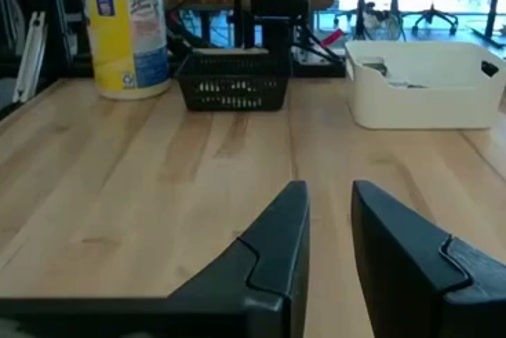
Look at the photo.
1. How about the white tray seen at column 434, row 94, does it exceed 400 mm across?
No
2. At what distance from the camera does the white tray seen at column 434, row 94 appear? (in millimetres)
540
